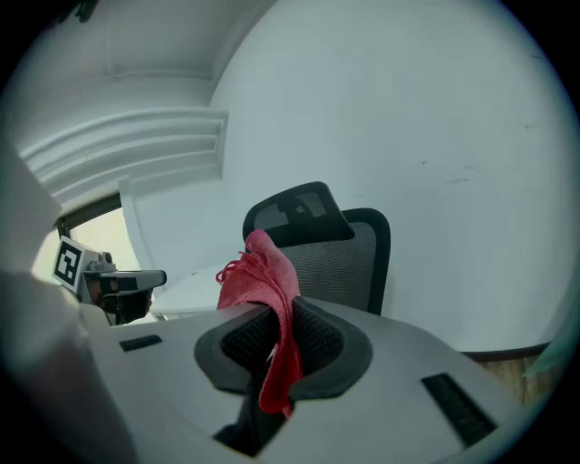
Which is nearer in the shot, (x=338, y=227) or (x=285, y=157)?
(x=338, y=227)

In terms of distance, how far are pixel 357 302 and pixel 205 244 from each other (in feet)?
4.358

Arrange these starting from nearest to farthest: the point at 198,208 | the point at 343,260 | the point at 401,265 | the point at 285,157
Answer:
the point at 343,260
the point at 401,265
the point at 285,157
the point at 198,208

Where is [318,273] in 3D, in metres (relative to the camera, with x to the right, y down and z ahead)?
(0.091, 0.140, 0.428)

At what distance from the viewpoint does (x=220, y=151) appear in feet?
3.999

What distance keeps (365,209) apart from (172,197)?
4.974ft

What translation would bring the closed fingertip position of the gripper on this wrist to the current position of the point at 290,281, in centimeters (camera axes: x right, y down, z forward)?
(0.7, -1.0, 0.5)

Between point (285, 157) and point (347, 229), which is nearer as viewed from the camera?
point (347, 229)

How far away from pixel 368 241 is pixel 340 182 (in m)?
0.329

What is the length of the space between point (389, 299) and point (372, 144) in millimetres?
708

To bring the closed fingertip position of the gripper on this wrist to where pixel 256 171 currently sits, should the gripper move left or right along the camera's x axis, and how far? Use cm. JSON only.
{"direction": "left", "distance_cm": 24.1}

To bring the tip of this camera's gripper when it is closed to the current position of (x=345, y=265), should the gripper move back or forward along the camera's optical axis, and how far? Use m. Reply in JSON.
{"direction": "forward", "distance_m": 0.278}

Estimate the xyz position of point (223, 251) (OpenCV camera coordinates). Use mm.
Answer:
(-682, 218, 1307)

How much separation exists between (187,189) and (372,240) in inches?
60.46

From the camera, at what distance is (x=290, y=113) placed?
1.944 feet

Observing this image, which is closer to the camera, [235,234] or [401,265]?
[401,265]

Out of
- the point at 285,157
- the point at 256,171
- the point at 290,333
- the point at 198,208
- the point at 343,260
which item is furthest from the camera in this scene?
the point at 198,208

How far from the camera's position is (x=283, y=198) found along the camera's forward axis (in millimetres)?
418

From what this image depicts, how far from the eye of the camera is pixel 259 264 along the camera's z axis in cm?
11.6

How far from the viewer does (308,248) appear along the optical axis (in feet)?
1.421

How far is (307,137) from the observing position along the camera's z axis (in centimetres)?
58.8

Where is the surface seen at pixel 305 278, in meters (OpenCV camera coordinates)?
(0.053, 0.167, 0.453)

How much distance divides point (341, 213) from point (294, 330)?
0.830ft

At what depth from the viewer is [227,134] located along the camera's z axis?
104.4 cm

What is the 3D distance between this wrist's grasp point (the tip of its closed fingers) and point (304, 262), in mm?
351

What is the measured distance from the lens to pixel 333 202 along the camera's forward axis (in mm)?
299

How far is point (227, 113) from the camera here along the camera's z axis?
93.7cm
